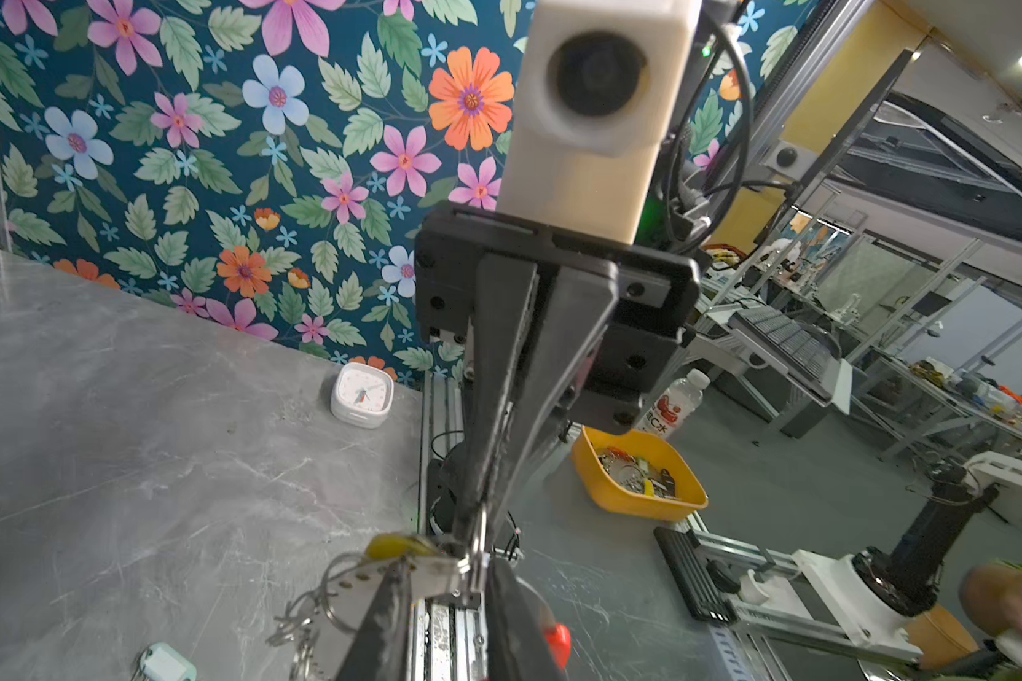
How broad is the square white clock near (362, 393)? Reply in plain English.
Close to 0.095 meters.
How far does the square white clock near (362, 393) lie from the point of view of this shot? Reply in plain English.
Approximately 0.645 meters.
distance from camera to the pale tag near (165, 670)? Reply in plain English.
Approximately 0.343 meters.
